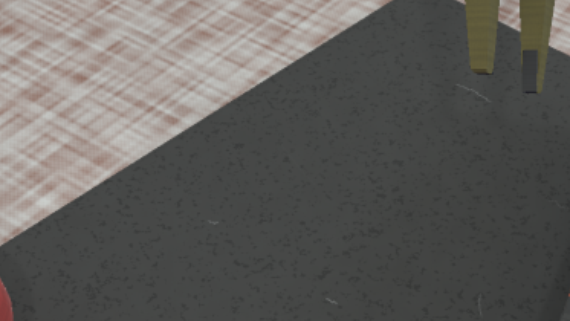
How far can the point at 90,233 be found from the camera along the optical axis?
1.976ft

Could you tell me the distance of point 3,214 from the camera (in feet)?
2.010

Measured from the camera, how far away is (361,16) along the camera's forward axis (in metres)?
0.743

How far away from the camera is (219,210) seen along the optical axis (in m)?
0.616
